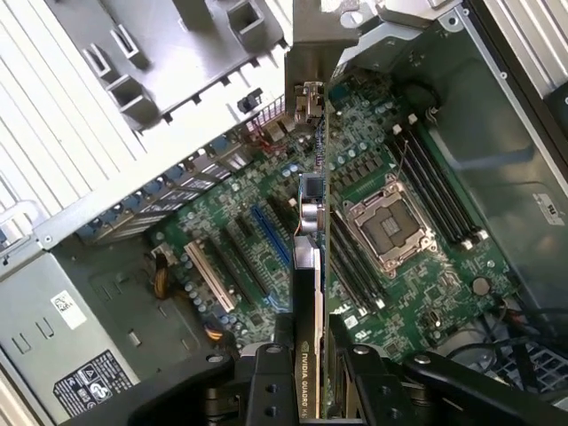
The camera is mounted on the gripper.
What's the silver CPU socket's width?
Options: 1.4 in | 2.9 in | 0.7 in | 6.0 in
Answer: 2.9 in
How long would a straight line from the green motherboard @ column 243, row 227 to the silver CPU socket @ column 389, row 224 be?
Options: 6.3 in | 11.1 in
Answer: 6.3 in
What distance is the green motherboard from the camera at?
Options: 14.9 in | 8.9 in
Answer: 14.9 in
